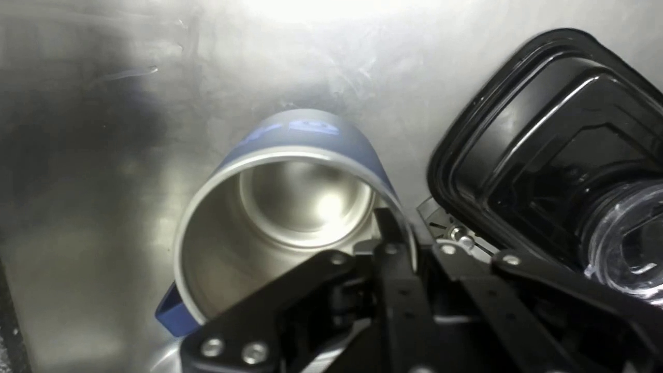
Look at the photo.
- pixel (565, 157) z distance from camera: 23.5 cm
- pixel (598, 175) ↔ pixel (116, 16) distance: 30.7 cm
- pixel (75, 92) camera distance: 23.1 cm
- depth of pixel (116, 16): 22.3 cm
